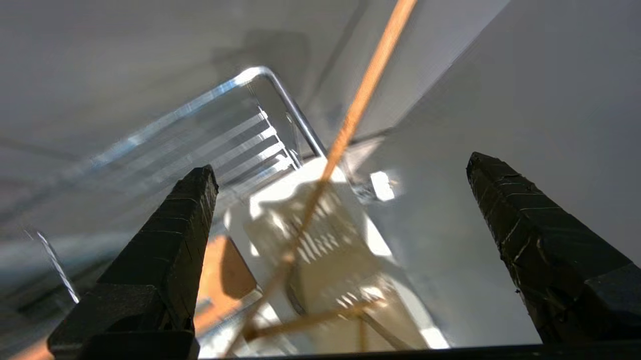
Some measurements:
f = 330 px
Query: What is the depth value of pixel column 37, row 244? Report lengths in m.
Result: That's 0.319 m.
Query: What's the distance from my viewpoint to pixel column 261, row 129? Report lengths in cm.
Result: About 38.1 cm from the camera.
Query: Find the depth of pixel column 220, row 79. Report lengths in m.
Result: About 0.247 m from the camera.
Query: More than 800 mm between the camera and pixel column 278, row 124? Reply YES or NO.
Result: NO.
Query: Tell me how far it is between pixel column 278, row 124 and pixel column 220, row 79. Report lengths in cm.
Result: I'd say 14.1 cm.
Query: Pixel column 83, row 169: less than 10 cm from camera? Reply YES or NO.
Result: NO.
